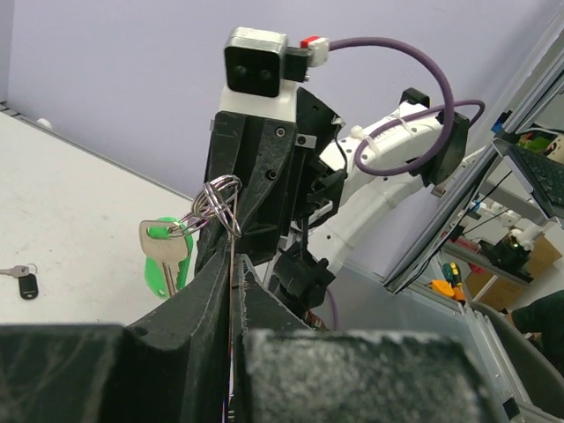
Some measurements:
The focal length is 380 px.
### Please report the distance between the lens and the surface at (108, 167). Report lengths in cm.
Looks like 81.4 centimetres.

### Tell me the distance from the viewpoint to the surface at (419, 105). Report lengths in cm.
52.3 centimetres.

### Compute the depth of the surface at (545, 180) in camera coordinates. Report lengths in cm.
Looks like 65.6 centimetres.

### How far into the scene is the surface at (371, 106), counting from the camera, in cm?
Roughly 80.8 centimetres.

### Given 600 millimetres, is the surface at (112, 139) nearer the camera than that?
no

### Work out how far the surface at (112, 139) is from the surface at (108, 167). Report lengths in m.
It's about 0.104 metres.

